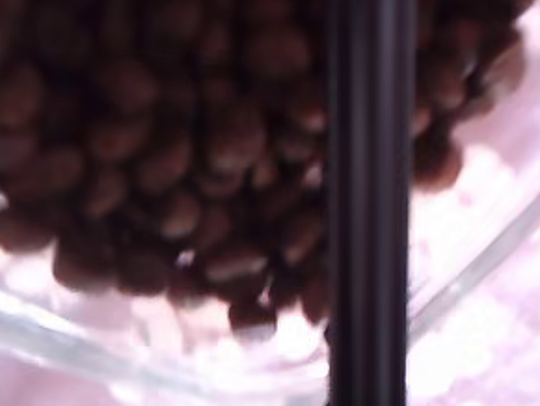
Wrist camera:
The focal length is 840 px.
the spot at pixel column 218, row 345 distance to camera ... 20.6 cm
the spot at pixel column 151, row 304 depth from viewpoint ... 19.5 cm
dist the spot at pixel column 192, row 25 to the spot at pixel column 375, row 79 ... 2.9 cm
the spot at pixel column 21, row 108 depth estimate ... 10.6 cm
